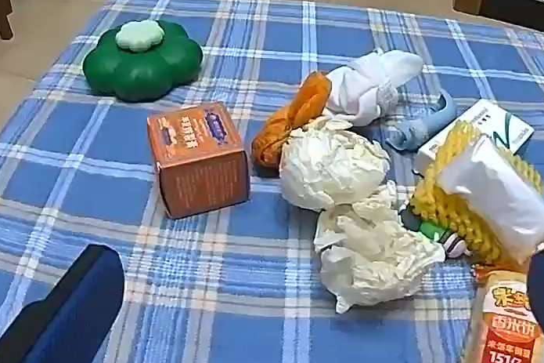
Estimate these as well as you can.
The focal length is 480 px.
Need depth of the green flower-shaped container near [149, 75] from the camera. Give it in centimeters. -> 33.5 centimeters.
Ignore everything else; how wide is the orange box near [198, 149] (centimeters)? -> 4.8 centimeters.
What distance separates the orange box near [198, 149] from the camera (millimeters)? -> 249 millimeters.
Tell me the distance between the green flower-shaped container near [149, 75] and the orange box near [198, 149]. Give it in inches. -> 4.5 inches.
